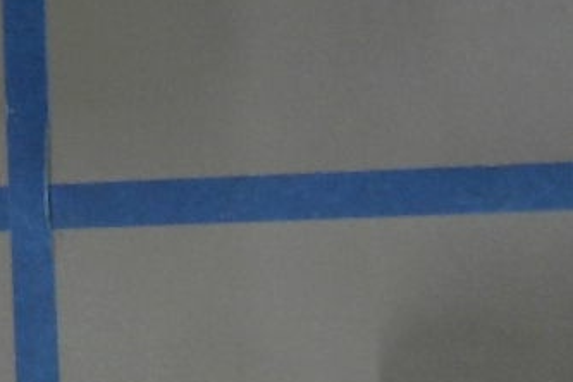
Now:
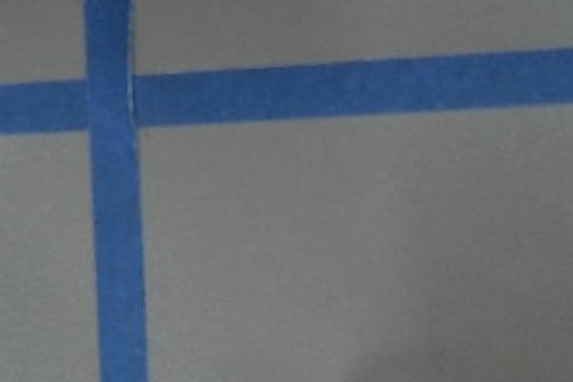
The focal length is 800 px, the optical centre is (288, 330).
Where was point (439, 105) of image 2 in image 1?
[315, 214]
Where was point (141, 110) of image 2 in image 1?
[56, 215]
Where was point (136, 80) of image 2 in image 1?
[51, 188]
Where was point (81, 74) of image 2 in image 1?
[3, 182]
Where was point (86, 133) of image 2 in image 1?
[8, 233]
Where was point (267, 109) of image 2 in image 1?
[166, 215]
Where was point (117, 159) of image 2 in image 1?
[35, 256]
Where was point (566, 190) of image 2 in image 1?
[424, 288]
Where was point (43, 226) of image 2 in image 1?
out of view
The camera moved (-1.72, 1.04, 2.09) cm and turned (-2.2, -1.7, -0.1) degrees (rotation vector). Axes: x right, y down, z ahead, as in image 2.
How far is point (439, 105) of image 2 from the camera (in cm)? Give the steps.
Same point in image 1: (315, 214)
Lens distortion: small
Without the rotation = (315, 214) rotated by (2.2, 1.7, 0.1) degrees = (339, 182)
Shift in x = 339 - 439 = -100 px
Pixels from centre = 339 - 288 = 51 px
Depth = (focal length × move right - pixels from centre × move ahead) / shift = (800 × (-1.72) - 51 × 2.09) / (-100) = (-1376 - 106.59) / (-100) = -1482.59 / (-100) = 14.8 cm
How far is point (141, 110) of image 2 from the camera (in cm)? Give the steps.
Same point in image 1: (56, 215)
Lens distortion: small
Without the rotation = (56, 215) rotated by (2.2, 1.7, 0.1) degrees = (80, 184)
Shift in y = 184 - 110 = 74 px
Pixels from centre = 184 - 330 = -146 px
Depth = (focal length × move down - pixels from centre × move ahead) / shift = (800 × 1.04 - (-146) × 2.09) / 74 = (832 - (-305.14)) / 74 = 1137.14 / 74 = 15.4 cm
